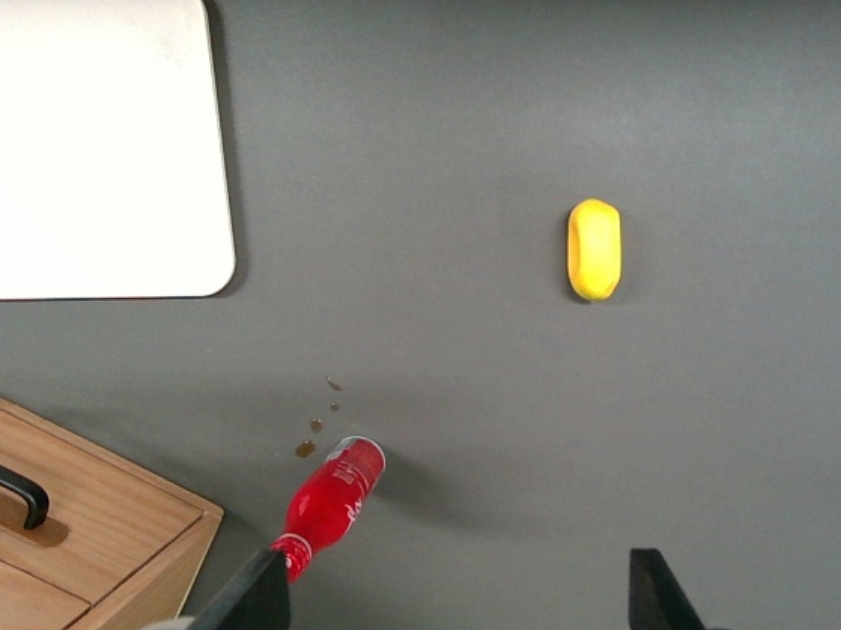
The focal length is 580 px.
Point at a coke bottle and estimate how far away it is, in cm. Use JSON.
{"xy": [331, 504], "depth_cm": 44.7}
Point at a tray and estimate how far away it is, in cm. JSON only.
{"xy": [106, 149], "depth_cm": 51.0}
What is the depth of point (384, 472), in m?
0.569
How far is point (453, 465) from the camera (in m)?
0.564
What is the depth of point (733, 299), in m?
0.514
